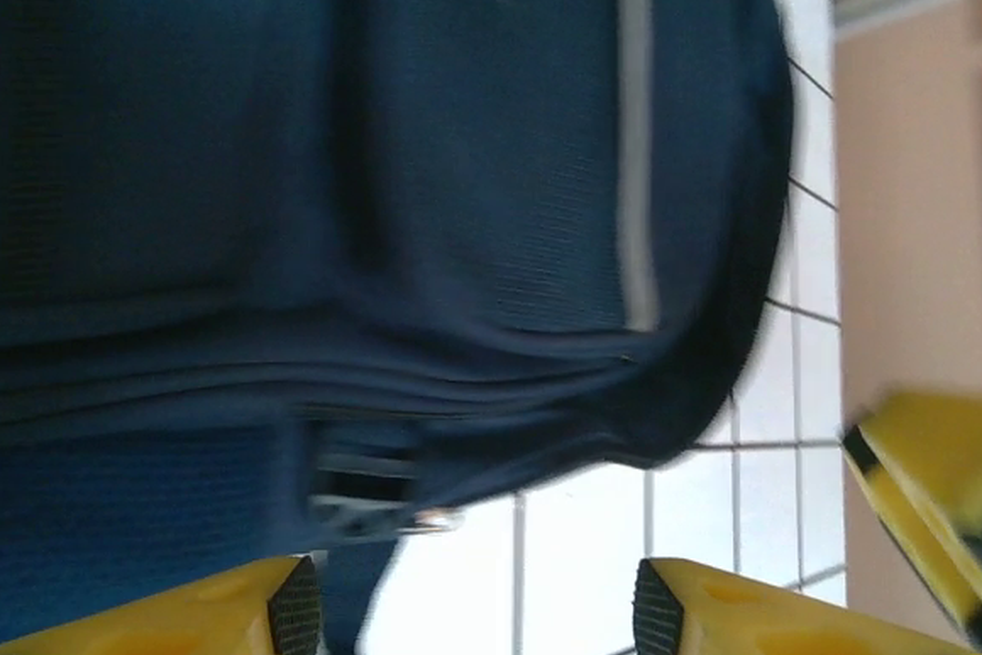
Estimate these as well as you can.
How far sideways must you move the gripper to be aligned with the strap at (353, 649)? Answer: Left 4 cm
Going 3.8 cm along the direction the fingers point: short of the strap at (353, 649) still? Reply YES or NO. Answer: YES
